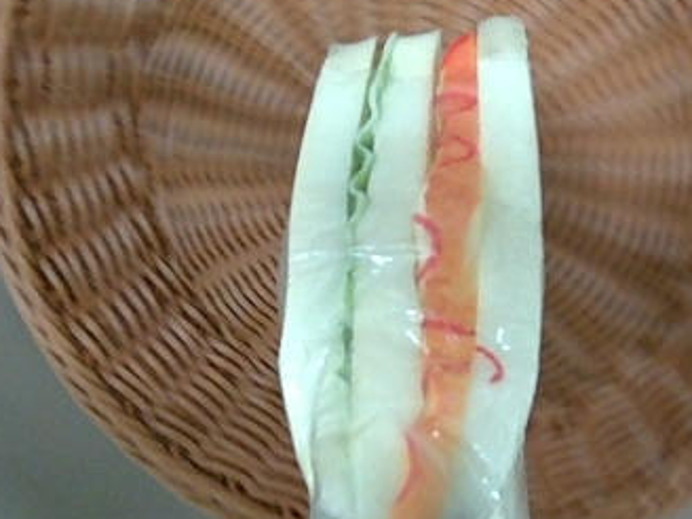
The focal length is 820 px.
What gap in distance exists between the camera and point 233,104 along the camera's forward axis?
314mm

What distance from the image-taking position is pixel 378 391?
137 millimetres

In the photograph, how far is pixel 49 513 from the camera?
0.403 m

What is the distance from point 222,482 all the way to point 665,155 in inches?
7.95

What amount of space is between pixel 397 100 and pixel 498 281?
47 mm

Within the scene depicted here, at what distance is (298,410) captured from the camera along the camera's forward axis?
5.52 inches

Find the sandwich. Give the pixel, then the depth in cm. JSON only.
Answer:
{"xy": [416, 344], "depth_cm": 14.0}

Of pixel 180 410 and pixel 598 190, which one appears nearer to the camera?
pixel 598 190

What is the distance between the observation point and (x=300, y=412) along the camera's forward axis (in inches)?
5.51

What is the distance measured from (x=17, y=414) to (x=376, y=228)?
29.3 cm

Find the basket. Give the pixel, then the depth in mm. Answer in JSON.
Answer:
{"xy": [165, 155], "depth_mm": 326}

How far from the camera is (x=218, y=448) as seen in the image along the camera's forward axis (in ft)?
1.048

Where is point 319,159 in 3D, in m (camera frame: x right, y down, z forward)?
(-0.005, -0.020, 0.164)

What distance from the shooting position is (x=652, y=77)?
270mm

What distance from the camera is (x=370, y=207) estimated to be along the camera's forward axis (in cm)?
15.5

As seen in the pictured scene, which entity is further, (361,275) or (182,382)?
(182,382)

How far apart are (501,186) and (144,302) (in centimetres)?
20.8

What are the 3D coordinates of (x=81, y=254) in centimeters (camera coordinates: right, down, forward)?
(-9.6, -0.2, 31.6)

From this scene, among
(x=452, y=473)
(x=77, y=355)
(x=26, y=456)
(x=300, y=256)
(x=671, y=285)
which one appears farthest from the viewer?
(x=26, y=456)
